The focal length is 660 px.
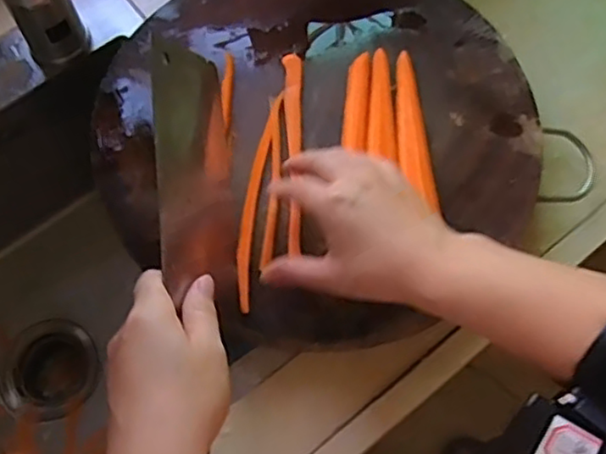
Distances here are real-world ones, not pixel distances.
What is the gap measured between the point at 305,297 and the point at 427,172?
14.1 cm

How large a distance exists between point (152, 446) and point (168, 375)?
35 millimetres

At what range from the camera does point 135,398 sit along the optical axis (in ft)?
1.09

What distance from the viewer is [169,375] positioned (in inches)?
13.19

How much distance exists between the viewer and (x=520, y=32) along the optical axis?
660 mm

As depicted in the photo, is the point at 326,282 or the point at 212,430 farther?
the point at 326,282

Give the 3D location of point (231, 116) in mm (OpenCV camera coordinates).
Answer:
(-60, -93, 551)

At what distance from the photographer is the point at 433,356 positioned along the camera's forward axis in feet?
1.68

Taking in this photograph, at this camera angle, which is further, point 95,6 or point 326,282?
point 95,6

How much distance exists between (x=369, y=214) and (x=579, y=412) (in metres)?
0.16

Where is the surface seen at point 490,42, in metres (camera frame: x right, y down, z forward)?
(0.163, -0.161, 0.587)

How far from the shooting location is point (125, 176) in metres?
0.53

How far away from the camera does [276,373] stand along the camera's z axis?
0.52 m

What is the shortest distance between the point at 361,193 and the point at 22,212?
47.0 centimetres

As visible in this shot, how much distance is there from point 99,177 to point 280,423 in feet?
0.80

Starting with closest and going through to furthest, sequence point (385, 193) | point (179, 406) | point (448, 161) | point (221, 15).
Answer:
point (179, 406), point (385, 193), point (448, 161), point (221, 15)

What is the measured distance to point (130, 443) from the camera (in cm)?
32.0

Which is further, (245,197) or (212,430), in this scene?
(245,197)

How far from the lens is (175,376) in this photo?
1.100ft

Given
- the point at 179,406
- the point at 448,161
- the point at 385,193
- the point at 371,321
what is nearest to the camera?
the point at 179,406

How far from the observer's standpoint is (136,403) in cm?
32.9

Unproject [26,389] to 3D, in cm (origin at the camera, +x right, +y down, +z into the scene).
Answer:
(-31.4, 18.5, 73.6)

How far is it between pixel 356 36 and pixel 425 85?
2.97 inches
